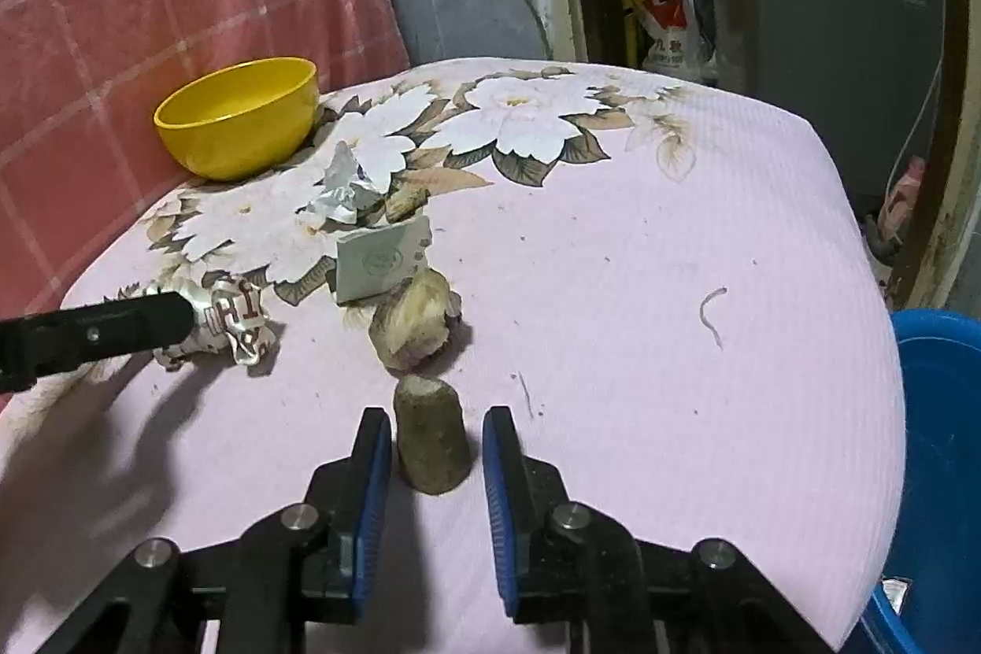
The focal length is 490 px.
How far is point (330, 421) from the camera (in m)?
0.143
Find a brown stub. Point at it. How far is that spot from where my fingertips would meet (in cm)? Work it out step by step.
Where the fingertips would meet: pixel (434, 437), depth: about 12.9 cm
Brown stub: pixel (433, 446), depth: about 10.9 cm
Ahead = object depth - fingertip depth = 10.9 - 12.9 = -2.0 cm
Right of the fingertips: about 0.0 cm
Down from the fingertips: about -0.3 cm
Straight-line distance = sqrt(ahead^2 + right^2 + down^2) = sqrt((-2.0)^2 + 0.0^2 + (-0.3)^2) = 2.0 cm
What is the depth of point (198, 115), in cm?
37.3
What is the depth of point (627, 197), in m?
0.189
